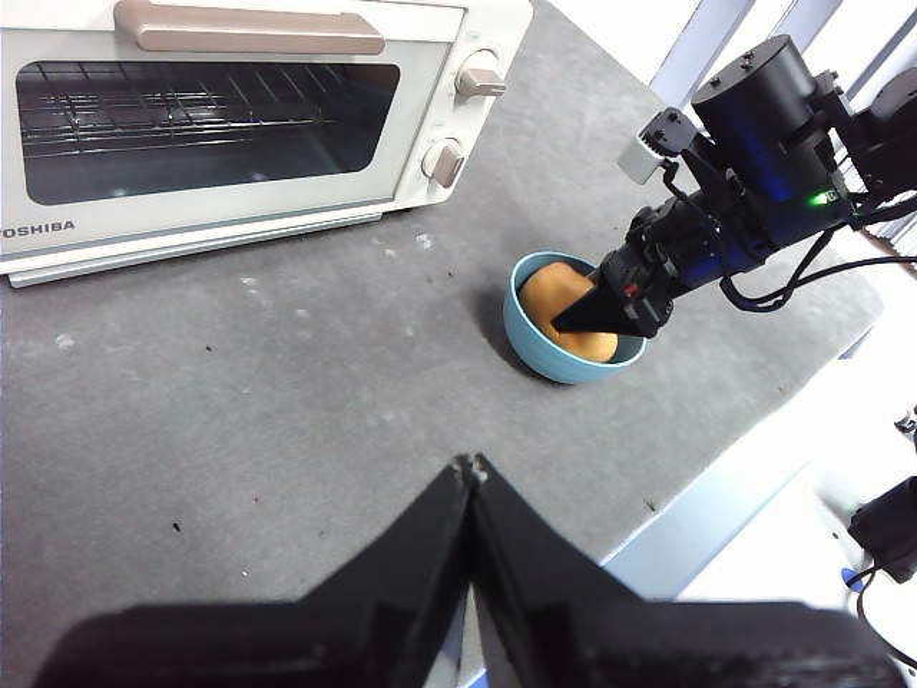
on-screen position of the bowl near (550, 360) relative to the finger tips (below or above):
above
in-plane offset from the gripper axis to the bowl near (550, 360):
right 6cm; down 11cm
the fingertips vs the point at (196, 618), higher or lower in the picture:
higher
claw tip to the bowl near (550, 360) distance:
37cm
